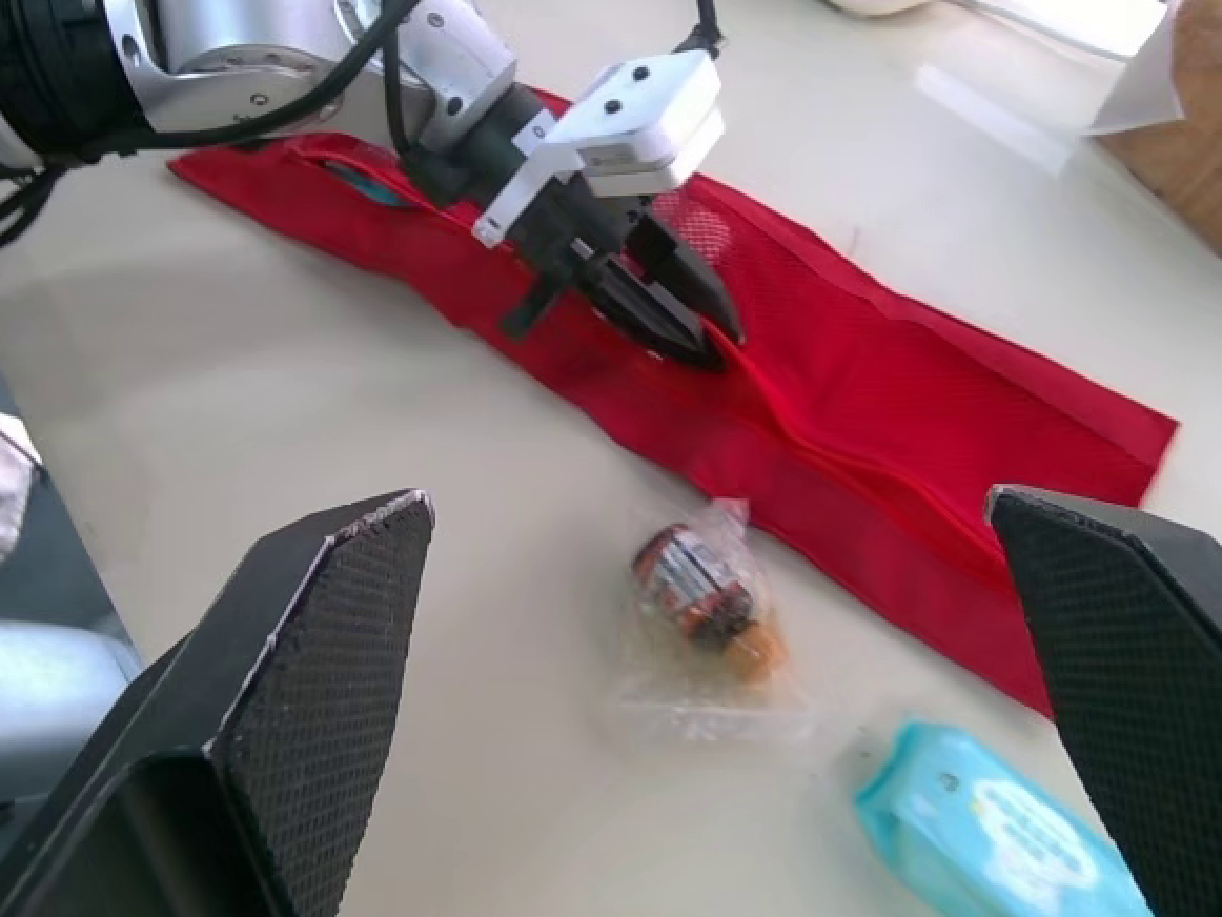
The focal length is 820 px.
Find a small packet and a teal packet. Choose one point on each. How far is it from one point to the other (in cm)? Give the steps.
Small packet: at (701, 665), depth: about 29.8 cm
Teal packet: at (1033, 886), depth: about 24.0 cm
Gap across the image: about 10.8 cm
Depth gap = 29.8 - 24.0 = 5.8 cm
Distance = sqrt(gap across the image^2 + depth gap^2) = sqrt(10.8^2 + 5.8^2) = 12.3 cm
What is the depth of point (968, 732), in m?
0.270
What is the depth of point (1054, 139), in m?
0.568
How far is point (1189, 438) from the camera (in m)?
0.402
